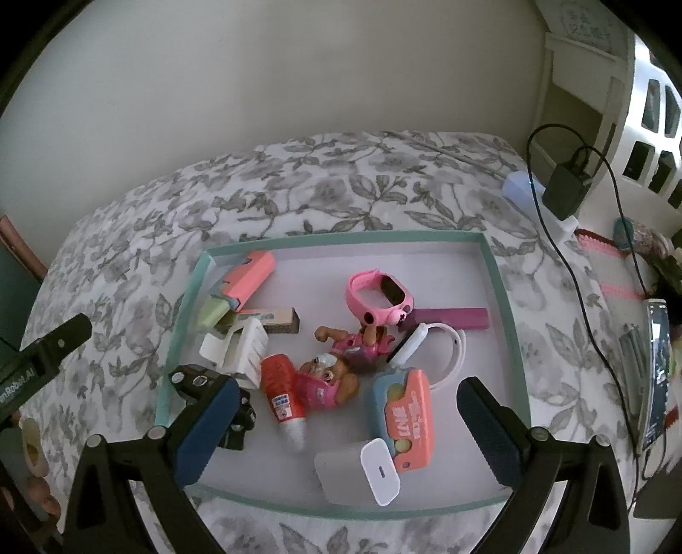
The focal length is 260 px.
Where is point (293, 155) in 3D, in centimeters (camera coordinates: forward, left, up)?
(38.9, 8.8, 24.4)

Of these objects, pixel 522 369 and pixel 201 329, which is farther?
pixel 201 329

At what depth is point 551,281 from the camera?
0.729ft

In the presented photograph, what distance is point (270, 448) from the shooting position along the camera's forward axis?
176mm

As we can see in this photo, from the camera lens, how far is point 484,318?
0.661ft

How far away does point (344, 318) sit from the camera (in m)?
0.227

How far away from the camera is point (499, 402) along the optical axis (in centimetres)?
17.2

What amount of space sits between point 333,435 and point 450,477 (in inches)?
3.77

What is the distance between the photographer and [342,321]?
0.739 feet

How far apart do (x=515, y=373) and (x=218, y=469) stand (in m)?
0.254

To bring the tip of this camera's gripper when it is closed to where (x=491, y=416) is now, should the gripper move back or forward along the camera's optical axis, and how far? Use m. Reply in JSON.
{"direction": "back", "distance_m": 0.057}

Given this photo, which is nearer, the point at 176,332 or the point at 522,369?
the point at 522,369

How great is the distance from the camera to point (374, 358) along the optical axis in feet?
0.585

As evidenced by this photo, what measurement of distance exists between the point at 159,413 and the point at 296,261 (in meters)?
0.200

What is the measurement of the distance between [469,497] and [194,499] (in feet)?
0.743

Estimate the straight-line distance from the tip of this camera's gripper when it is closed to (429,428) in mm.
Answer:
72

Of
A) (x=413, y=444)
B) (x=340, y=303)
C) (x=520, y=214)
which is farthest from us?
(x=520, y=214)

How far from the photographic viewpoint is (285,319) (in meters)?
0.208

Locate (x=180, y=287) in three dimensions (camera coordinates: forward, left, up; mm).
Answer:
(273, 200, 16)

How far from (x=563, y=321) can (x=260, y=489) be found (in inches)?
12.48

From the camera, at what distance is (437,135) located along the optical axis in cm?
39.1

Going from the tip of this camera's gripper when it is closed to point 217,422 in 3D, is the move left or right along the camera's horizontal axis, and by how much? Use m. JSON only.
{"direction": "left", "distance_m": 0.048}

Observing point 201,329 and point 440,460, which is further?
point 201,329

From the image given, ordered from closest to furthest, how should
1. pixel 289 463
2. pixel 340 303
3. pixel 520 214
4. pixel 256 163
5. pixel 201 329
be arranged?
pixel 289 463, pixel 201 329, pixel 340 303, pixel 520 214, pixel 256 163

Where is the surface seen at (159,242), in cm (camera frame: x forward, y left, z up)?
(31.7, 28.2, 8.7)

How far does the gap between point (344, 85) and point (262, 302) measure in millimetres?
433

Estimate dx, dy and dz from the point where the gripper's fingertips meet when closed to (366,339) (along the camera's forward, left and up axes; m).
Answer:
(0.052, -0.013, 0.009)
